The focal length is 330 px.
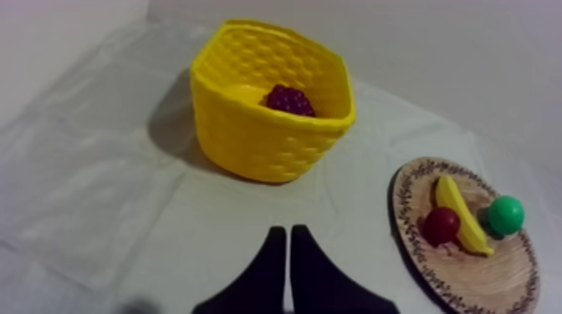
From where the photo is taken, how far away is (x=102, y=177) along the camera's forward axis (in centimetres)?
33.2

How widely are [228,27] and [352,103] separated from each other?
0.709 feet

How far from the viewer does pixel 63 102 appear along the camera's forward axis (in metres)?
0.40

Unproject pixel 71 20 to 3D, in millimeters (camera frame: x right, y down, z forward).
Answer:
(-350, -234, 420)

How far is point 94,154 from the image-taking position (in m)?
0.35

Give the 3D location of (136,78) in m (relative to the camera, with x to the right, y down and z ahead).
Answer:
(-0.236, -0.134, 0.483)

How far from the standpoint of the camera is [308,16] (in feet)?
2.08

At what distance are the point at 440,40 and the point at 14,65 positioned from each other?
2.615 feet

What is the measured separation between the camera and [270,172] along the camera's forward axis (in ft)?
1.21

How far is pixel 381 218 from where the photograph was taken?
15.91 inches

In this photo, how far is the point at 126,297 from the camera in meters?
0.25

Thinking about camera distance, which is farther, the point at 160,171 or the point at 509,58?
the point at 509,58

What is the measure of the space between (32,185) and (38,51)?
22.8cm

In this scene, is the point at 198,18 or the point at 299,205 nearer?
the point at 299,205

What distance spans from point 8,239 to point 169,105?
0.29 metres

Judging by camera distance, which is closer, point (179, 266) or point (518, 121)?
point (179, 266)

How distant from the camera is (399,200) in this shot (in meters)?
0.42

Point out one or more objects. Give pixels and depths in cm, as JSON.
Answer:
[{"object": "yellow basket", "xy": [251, 137], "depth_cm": 32.8}]
